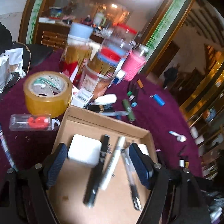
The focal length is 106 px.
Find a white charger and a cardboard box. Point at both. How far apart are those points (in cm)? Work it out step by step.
White charger: at (84, 152), depth ~ 15.9 cm
Cardboard box: at (107, 120), depth ~ 21.5 cm
Difference in the image plane ~ 6.3 cm
Depth difference = 21.5 - 15.9 = 5.6 cm
Straight-line distance = sqrt(difference in the image plane**2 + depth difference**2) = sqrt(6.3**2 + 5.6**2) = 8.4 cm
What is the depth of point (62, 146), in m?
0.099
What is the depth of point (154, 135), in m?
0.302
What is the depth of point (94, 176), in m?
0.154
